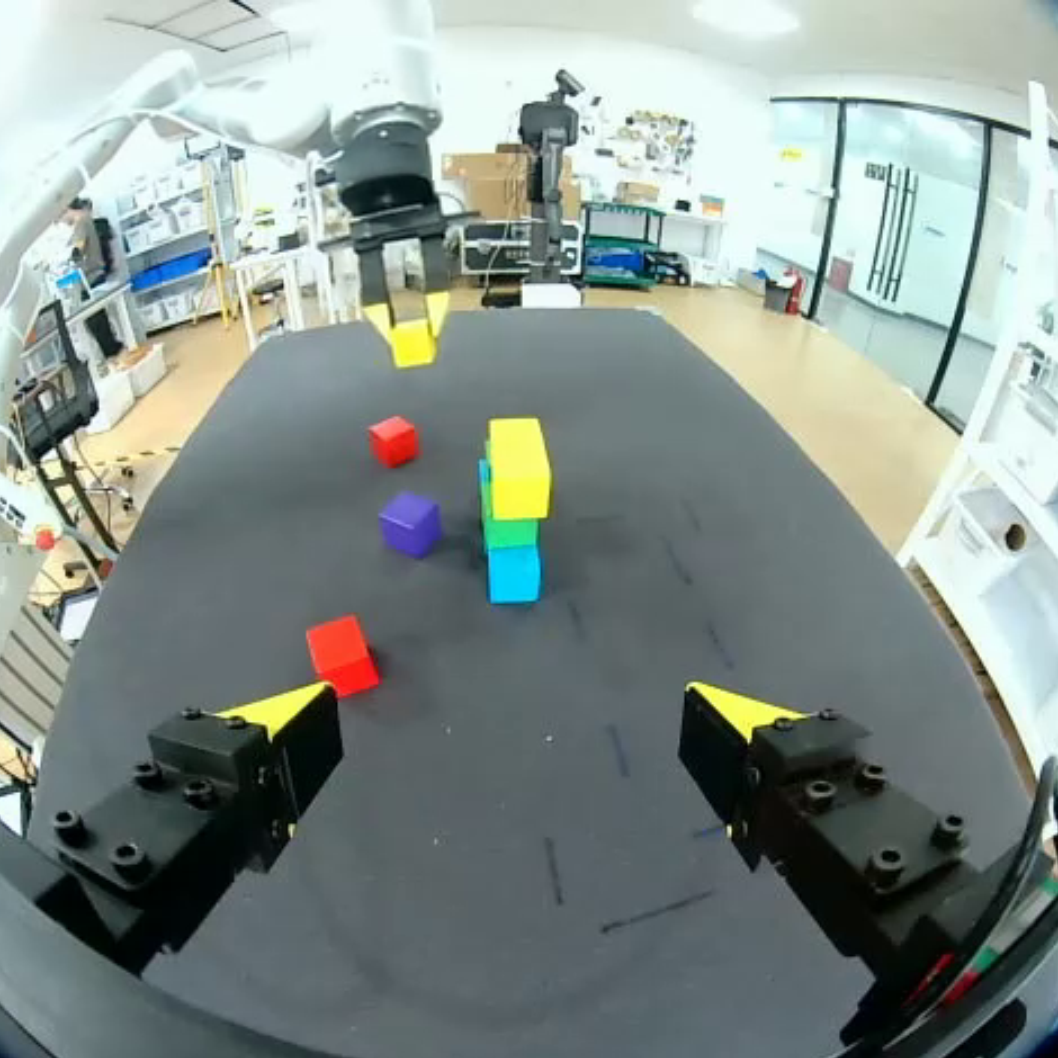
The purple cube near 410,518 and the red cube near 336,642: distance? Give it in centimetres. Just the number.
10.4

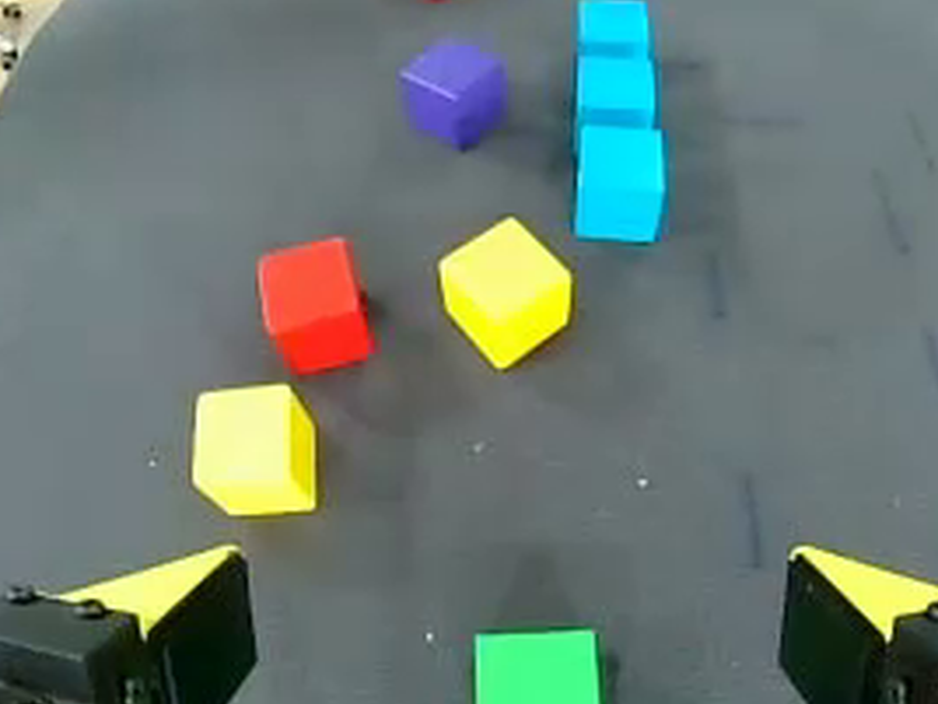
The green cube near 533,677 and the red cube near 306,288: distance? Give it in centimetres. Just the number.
13.6

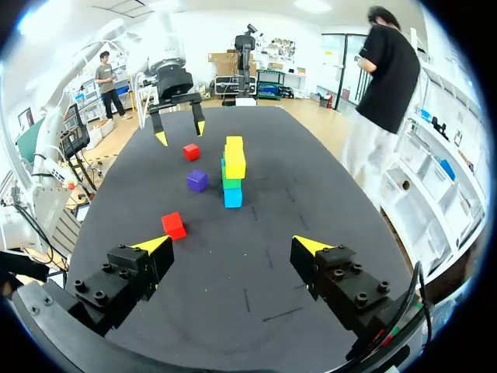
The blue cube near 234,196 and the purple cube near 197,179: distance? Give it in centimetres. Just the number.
8.1

